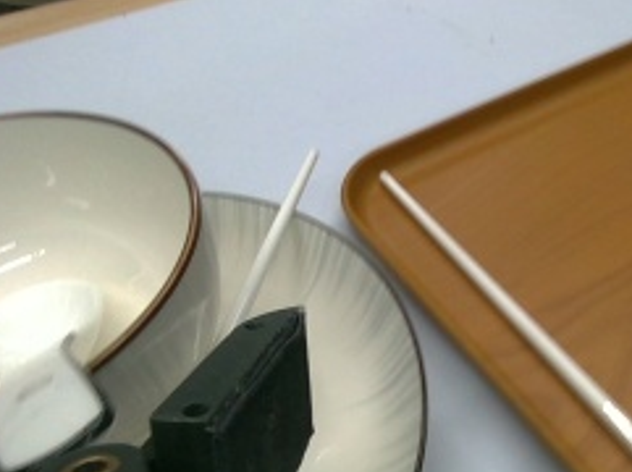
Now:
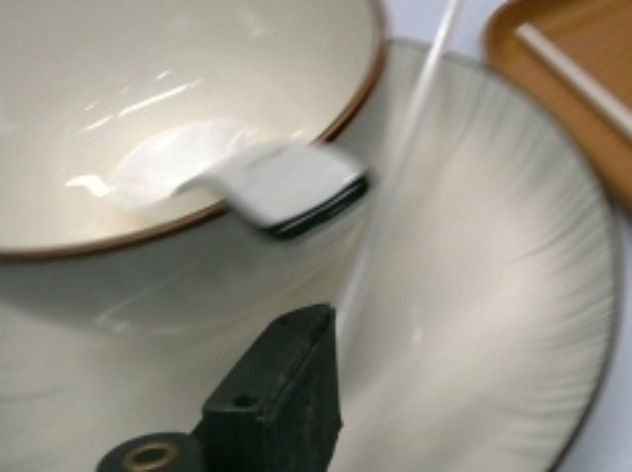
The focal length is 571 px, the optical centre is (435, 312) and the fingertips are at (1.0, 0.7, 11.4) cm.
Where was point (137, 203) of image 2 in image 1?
out of view
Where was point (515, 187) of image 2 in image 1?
[357, 332]
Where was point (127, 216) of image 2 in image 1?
out of view
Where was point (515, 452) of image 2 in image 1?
out of view
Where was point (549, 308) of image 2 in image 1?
[379, 454]
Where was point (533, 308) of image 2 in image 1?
[365, 455]
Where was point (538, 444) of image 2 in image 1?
out of view
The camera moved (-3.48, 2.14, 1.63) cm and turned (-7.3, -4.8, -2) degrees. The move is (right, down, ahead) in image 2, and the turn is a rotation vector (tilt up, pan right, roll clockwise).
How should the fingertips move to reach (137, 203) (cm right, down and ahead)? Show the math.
In image 1: out of view, so can't triangulate
Depth by eye ~ 15.4 cm
Right of the camera = (x - centre x) * depth / focal length = (137 - 435) * 15.4 / 571 = -8.0 cm
Down from the camera = (y - centre y) * depth / focal length = (203 - 312) * 15.4 / 571 = -2.9 cm
From the fingertips = (right, down, depth) - fingertips = (-8.0, -2.9, 15.4) - (1.0, 0.7, 11.4) = (-9.0, -3.6, 4.0) cm
Between the fingers? no
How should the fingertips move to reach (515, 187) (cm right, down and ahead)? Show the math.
In image 1: (357, 332)
Lens distortion: small
Corrected for the turn = (357, 332) rotated by (7.3, 4.8, 2) degrees = (406, 257)
Shift in x = 406 - 515 = -109 px
Pixels from centre = 406 - 435 = -29 px
Depth = (focal length * move right - pixels from centre * move ahead) / shift = (571 * (-3.48) - (-29) * 1.63) / (-109) = (-1987.08 - (-47.27)) / (-109) = -1939.81 / (-109) = 17.8 cm
Right of the camera = (x - centre x) * depth / focal length = (515 - 435) * 17.8 / 571 = 2.5 cm
Down from the camera = (y - centre y) * depth / focal length = (187 - 312) * 17.8 / 571 = -3.9 cm
From the fingertips = (right, down, depth) - fingertips = (2.5, -3.9, 17.8) - (1.0, 0.7, 11.4) = (1.5, -4.6, 6.4) cm
Between the fingers? no
